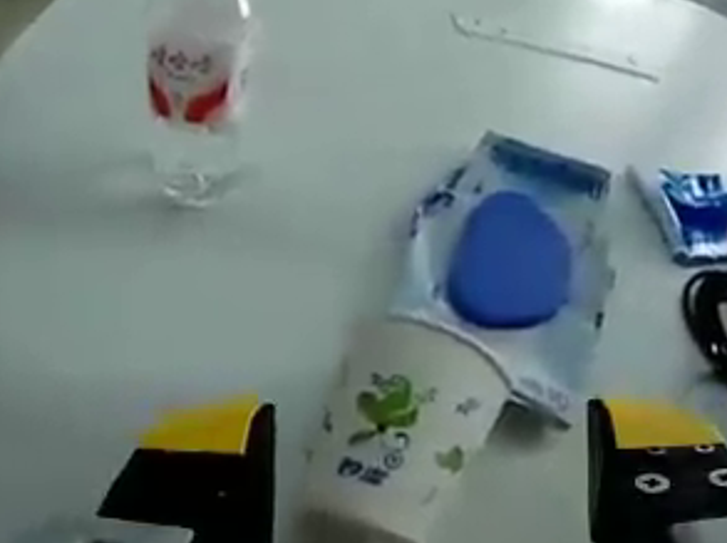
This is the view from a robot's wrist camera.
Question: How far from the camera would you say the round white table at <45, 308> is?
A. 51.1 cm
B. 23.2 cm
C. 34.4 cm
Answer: B.

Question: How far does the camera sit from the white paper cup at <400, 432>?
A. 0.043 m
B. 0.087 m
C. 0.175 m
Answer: C.

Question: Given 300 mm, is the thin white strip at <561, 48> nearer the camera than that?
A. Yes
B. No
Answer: B.

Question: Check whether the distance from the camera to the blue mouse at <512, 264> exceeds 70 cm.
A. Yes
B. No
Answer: B.

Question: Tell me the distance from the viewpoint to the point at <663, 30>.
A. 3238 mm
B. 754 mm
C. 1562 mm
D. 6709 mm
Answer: B.

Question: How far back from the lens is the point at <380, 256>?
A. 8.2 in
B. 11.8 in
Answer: B.

